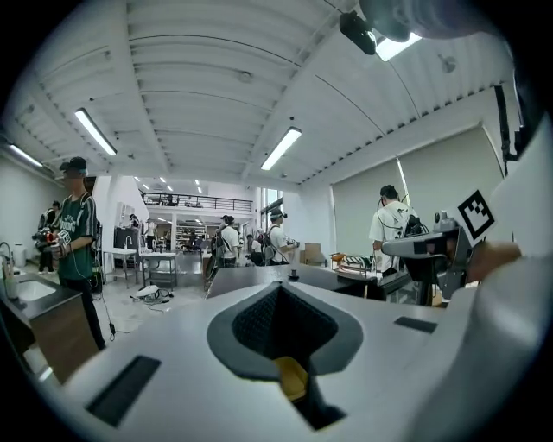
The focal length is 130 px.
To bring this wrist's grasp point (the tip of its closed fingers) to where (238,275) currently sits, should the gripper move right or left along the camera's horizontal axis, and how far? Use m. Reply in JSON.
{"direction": "left", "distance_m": 0.140}

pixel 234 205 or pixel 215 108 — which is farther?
pixel 234 205

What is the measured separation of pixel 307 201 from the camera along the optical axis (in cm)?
378.6

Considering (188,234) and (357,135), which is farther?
(188,234)

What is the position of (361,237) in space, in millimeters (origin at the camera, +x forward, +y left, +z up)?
(2442, -1768, -390)

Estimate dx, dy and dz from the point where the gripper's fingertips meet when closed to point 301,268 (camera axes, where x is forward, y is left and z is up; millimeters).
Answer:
(377, -85, -142)

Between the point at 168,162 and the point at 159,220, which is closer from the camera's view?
the point at 168,162

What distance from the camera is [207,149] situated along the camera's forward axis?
7.009 feet

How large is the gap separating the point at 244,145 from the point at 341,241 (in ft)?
9.59

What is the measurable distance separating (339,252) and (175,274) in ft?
12.40

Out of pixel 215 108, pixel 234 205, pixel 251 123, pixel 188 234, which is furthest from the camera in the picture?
pixel 234 205

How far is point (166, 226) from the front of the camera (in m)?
3.31

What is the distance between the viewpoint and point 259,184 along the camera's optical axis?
11.076 feet

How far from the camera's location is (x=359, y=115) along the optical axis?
1378 mm

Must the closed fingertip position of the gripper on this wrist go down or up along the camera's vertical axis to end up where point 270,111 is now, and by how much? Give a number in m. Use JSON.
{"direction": "up", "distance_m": 1.503}

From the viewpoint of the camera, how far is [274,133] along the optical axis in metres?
1.86

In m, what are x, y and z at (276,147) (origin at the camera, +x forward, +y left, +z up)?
(1.766, 0.007, 1.064)

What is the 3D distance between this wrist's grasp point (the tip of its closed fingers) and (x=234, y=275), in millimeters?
359

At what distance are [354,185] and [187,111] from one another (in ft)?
10.83

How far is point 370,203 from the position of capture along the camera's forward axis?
2.29 m

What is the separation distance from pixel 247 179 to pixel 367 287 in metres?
3.32

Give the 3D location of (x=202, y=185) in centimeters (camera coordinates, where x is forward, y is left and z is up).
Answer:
(370.9, 236.1, 108.3)

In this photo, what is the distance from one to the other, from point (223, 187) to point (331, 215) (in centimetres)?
341.6

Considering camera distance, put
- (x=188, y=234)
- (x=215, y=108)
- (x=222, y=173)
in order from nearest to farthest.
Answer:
(x=215, y=108) < (x=222, y=173) < (x=188, y=234)

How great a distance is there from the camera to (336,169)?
110.34 inches

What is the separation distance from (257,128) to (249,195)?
115.70 inches

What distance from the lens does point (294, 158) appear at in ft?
8.55
